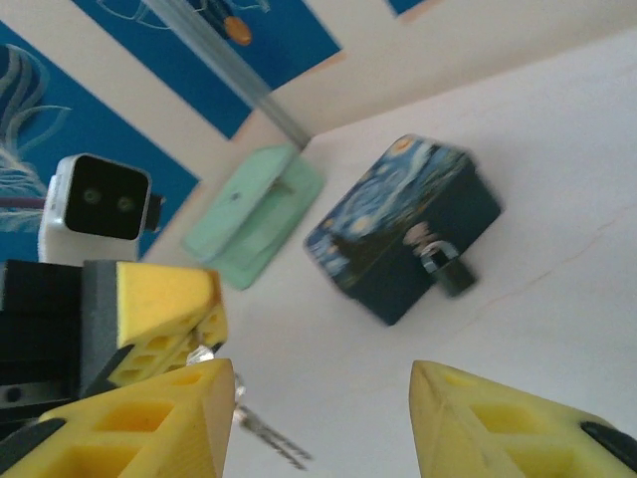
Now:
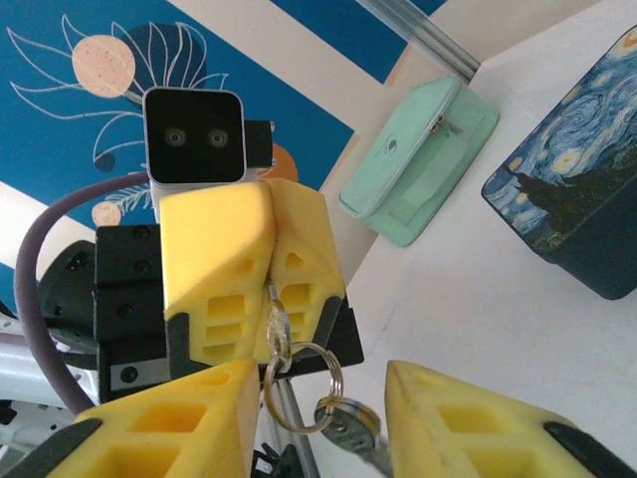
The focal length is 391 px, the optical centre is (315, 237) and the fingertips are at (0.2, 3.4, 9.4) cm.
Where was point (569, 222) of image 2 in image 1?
[360, 268]
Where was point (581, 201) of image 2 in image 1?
[367, 254]
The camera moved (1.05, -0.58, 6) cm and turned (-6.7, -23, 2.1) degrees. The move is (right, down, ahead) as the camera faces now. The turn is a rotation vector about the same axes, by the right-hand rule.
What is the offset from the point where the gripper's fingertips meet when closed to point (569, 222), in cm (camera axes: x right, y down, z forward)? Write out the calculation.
Match in image 1: (360, 268)
Lens distortion: small, but the point shifts too little to triangulate reliably
Depth by eye ≈ 25.5 cm
Right of the camera ≈ 16.8 cm
Down from the camera ≈ -1.0 cm
From the fingertips = (right, down, depth) - fingertips = (16.8, -1.0, 25.5) - (0.2, 3.4, 9.4) = (16.6, -4.4, 16.1) cm
Would closing now pinch that exact spot? no
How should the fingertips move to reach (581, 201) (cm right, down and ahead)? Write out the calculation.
Match in image 1: (367, 254)
Lens distortion: small, but the point shifts too little to triangulate reliably
Depth by eye ≈ 25.5 cm
Right of the camera ≈ 17.6 cm
Down from the camera ≈ -2.4 cm
From the fingertips = (right, down, depth) - fingertips = (17.6, -2.4, 25.5) - (0.2, 3.4, 9.4) = (17.4, -5.8, 16.1) cm
Would closing now pinch that exact spot? no
